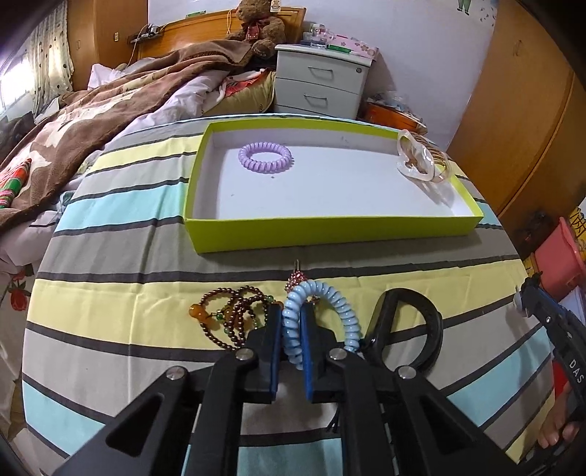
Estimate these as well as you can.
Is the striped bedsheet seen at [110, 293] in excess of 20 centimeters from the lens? nope
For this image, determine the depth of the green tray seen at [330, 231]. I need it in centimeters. 15.0 centimeters
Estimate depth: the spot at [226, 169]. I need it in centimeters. 20.4 centimeters
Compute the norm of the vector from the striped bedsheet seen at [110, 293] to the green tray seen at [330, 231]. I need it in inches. 6.5 inches
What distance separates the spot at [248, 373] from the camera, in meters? 0.070 meters
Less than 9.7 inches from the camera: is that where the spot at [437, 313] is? yep
